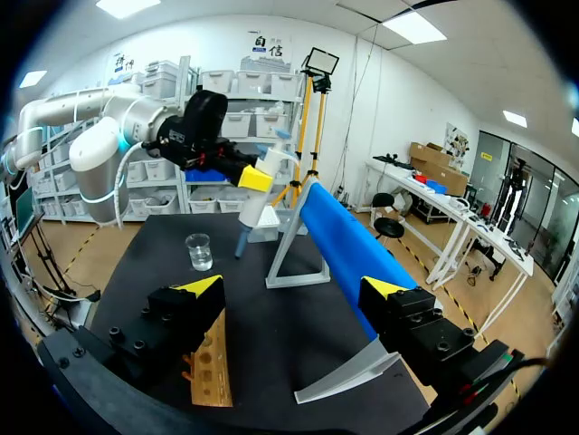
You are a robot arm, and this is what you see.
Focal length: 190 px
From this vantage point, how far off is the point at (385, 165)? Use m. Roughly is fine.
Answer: 2.0
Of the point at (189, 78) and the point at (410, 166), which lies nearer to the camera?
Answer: point at (189, 78)
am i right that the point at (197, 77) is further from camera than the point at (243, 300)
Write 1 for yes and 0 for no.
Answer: 1
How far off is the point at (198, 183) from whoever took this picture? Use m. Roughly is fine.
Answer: 1.7
